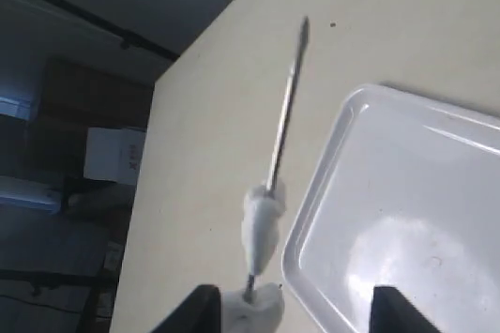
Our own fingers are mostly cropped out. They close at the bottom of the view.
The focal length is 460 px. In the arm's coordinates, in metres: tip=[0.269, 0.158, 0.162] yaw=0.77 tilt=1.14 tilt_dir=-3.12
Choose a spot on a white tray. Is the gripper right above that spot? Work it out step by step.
White tray: at (465, 209)
Going straight down, the gripper lands: right of the picture
Error right in the picture: about -0.070 m
Error up in the picture: about 0.075 m
Picture right, in the arm's axes = (cos(yaw), sin(yaw)) = (cos(0.77), sin(0.77)) = (0.718, 0.696)
Picture up, in the arm's axes = (-sin(yaw), cos(yaw)) = (-0.696, 0.718)
Move = error right * picture right + error up * picture up = -0.070 * (0.718, 0.696) + 0.075 * (-0.696, 0.718) = (-0.102, 0.005) m
Goal = tip + move = (0.269, 0.158) + (-0.102, 0.005) = (0.167, 0.163) m
Length of the move = sqrt((-0.102)^2 + 0.005^2) = 0.102 m
Lined up (within 0.02 m)? 0.102 >= 0.02, so no
